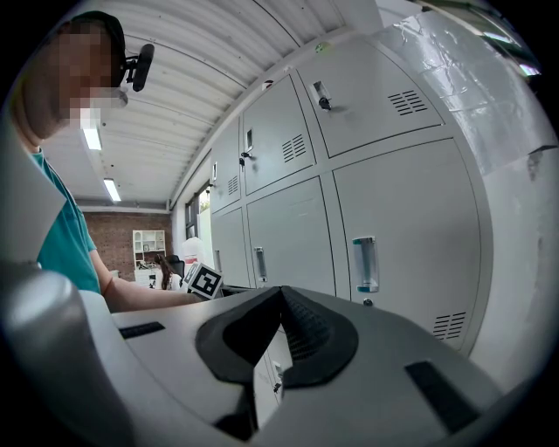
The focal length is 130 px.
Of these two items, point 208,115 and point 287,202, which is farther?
point 208,115

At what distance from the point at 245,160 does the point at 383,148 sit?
424mm

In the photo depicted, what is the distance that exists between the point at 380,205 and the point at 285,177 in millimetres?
233

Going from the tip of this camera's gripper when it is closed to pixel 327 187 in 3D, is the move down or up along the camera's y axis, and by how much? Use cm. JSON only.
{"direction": "up", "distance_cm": 12.8}

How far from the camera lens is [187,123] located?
1.34 m

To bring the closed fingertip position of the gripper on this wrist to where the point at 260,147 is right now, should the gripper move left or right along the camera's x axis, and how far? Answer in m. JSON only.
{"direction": "left", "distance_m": 0.062}

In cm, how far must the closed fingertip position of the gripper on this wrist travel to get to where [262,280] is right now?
31.3

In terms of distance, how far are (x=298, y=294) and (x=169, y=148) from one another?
2743 millimetres

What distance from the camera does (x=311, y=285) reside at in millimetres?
286

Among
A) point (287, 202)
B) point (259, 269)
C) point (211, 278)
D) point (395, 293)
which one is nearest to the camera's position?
point (395, 293)

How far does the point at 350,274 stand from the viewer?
0.23 metres

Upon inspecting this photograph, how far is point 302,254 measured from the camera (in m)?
0.30

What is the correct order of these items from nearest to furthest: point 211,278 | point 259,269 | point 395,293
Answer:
point 395,293 < point 211,278 < point 259,269

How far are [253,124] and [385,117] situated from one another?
441 millimetres

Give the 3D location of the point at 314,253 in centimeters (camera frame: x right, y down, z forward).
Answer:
(7.5, 7.0, 28.4)

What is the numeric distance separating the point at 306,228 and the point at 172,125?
2.28 meters

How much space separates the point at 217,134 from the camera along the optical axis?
1523 mm

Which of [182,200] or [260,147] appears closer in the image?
[260,147]

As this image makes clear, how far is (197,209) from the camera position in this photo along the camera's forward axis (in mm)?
2836

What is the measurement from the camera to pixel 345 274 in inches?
9.42

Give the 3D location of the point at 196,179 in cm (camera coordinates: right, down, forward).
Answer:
(-173.8, -87.2, 235.3)

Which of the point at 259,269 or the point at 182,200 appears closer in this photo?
the point at 259,269

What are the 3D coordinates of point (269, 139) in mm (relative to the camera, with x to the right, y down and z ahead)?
(-38, -266, 382)

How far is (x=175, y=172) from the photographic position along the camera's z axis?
7.467 ft

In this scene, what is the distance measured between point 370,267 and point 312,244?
0.13 m

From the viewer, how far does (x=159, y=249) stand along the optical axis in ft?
9.71

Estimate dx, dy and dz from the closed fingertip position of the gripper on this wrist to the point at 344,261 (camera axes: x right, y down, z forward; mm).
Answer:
(133, 25, 136)
